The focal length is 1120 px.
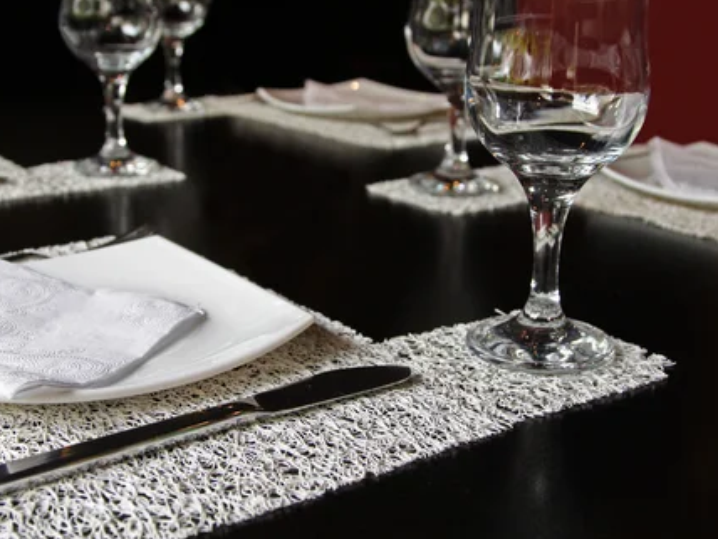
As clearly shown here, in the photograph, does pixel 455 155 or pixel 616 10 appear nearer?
pixel 616 10

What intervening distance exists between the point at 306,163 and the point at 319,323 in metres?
0.56

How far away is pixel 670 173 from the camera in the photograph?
1136mm

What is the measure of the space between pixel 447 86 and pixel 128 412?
64 centimetres

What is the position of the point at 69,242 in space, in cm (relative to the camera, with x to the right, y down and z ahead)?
(-24, -2, 93)

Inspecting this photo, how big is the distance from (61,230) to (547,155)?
0.49 meters

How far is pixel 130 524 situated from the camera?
1.57 feet

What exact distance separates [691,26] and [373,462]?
5.00 ft

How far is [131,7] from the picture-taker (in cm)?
115

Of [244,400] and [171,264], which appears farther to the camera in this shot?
[171,264]

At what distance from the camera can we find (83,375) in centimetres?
58

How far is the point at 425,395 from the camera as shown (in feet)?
2.04

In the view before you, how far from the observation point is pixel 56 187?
111 cm

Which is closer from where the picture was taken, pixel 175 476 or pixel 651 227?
pixel 175 476

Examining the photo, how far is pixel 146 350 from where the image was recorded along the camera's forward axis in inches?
24.2

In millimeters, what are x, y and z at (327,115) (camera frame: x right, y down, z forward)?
(-41, -202, 1466)

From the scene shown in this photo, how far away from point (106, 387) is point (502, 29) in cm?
29

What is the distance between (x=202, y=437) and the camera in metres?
0.56

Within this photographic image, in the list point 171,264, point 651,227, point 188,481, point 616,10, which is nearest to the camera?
point 188,481

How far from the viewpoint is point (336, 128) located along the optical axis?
1.45 m

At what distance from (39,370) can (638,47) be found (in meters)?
0.37

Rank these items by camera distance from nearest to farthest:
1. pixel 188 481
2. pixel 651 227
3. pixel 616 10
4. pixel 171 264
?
pixel 188 481 → pixel 616 10 → pixel 171 264 → pixel 651 227

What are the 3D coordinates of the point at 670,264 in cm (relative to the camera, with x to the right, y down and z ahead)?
(25, 0, 90)
